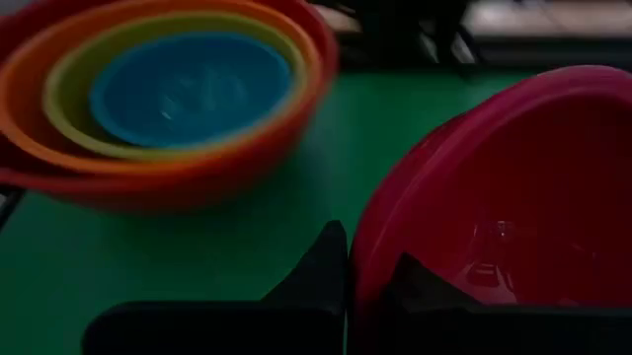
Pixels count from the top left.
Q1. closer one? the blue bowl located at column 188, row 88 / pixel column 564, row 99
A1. pixel column 564, row 99

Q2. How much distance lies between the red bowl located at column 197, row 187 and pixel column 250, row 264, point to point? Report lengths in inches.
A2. 3.4

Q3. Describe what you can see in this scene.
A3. A stack of nested bowls in red, orange, yellow-green and blue sits at the upper left on a green surface. A pinkish-red bowl is close to the camera on the right, with the black gripper at the bottom edge beside it. The picture is dim and the background is blurry.

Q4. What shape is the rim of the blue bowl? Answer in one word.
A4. Round

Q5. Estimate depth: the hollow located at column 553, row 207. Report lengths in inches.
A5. 4.8

